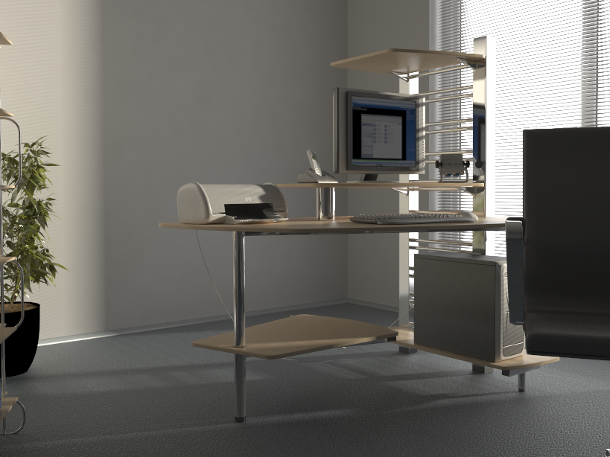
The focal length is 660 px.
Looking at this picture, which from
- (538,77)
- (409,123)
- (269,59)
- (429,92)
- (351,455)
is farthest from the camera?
(269,59)

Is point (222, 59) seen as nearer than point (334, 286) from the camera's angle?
Yes

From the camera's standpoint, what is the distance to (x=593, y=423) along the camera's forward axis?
2.49m

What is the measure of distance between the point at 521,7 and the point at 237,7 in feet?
5.93

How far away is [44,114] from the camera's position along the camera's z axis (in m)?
3.63

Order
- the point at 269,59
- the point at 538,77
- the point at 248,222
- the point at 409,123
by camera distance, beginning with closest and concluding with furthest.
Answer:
the point at 248,222 → the point at 409,123 → the point at 538,77 → the point at 269,59

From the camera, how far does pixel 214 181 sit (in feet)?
14.2

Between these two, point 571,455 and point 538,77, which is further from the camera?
point 538,77

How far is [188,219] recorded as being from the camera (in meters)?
2.53

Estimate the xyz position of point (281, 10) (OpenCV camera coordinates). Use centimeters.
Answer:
(-17, -153, 461)

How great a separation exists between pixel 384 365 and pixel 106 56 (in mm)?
2363

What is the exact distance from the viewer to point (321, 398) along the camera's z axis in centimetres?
275

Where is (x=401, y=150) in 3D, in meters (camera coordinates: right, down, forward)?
(0.45, -0.36, 3.08)

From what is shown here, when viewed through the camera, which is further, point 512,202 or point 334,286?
point 334,286

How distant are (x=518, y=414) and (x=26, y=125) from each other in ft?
9.35

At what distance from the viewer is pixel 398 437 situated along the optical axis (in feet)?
7.64

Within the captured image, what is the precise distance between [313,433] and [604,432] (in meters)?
1.03

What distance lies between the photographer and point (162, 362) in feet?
10.8

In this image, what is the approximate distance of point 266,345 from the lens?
8.11ft

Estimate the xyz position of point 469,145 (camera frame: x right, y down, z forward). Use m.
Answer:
(1.05, -0.53, 4.25)

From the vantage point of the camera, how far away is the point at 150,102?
4023 mm

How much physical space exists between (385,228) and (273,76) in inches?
102

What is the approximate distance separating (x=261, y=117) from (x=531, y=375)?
2.44 m
